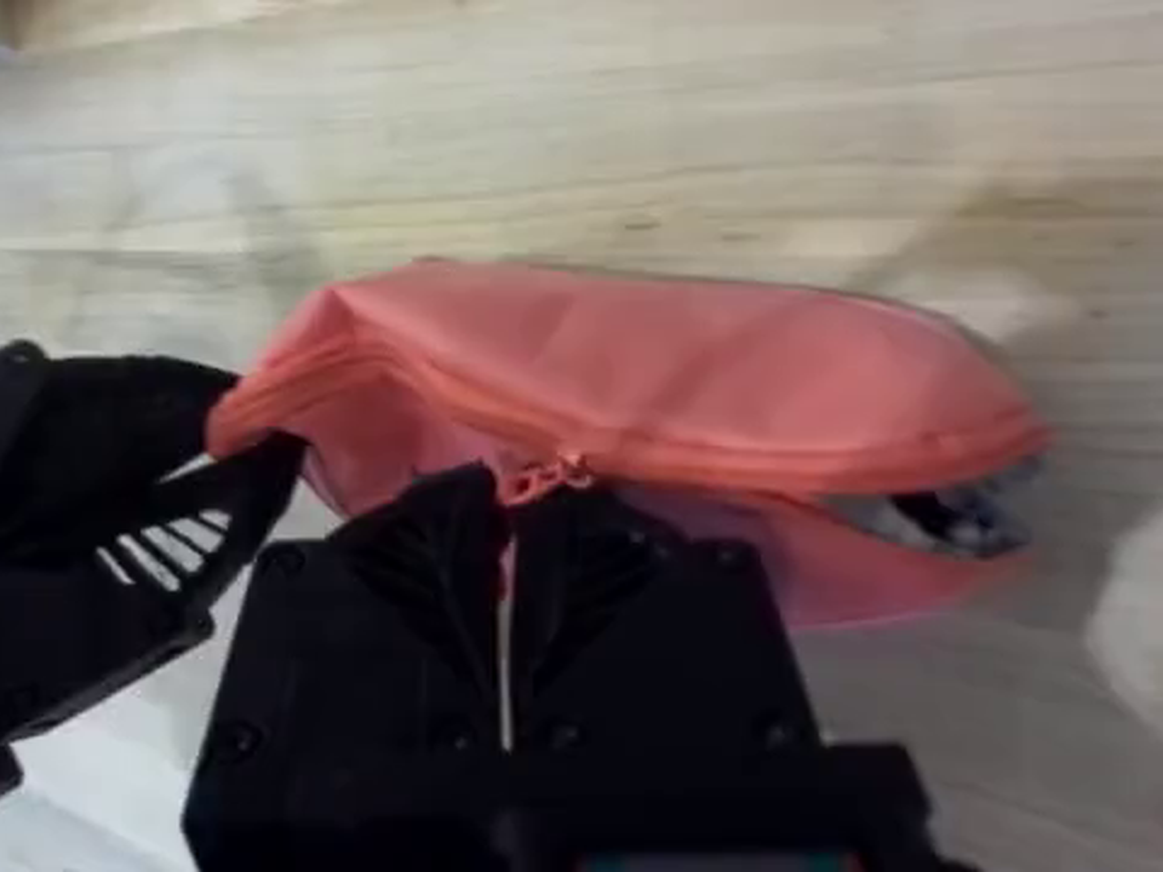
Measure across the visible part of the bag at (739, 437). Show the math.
Actual span ≈ 18.6 cm
Edge pixels: (283, 324), (998, 502)
Apparent span = √((998 − 283)² + (502 − 324)²) = 737 px
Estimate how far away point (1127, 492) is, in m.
0.212
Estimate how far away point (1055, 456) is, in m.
0.220
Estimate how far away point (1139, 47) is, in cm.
20.7
